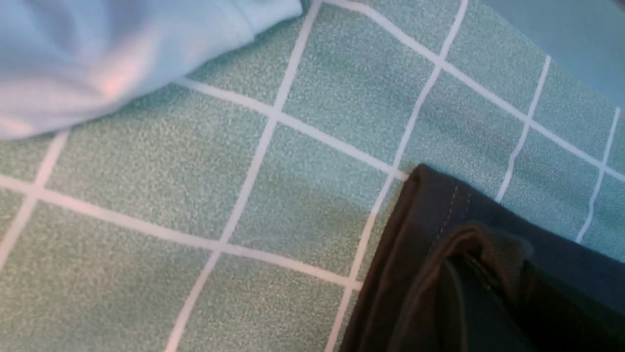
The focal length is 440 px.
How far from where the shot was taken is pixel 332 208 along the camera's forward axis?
13.2 cm

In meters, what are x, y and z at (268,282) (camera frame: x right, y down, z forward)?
(-0.013, 0.029, 0.126)

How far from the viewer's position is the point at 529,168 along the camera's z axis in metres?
0.166

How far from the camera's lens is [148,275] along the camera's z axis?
0.366 feet

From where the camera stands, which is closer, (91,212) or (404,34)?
(91,212)

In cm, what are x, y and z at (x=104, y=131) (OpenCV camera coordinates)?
(-5.0, -1.2, 10.7)

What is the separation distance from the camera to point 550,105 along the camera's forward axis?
168mm

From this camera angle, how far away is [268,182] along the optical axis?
123 mm

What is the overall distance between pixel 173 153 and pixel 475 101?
103 millimetres

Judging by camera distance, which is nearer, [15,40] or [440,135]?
[15,40]

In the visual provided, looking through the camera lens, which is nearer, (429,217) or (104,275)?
(104,275)

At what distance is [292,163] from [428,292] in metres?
0.051

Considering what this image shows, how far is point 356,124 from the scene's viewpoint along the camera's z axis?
0.440 feet

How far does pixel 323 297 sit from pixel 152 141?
66mm

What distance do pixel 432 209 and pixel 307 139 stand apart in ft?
0.162

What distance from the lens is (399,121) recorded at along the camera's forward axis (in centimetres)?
14.1

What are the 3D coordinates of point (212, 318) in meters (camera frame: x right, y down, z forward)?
(-0.027, 0.037, 0.119)

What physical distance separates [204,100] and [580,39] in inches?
5.96

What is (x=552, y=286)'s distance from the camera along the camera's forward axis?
0.331ft

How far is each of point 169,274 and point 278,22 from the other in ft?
0.244

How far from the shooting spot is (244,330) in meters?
0.124
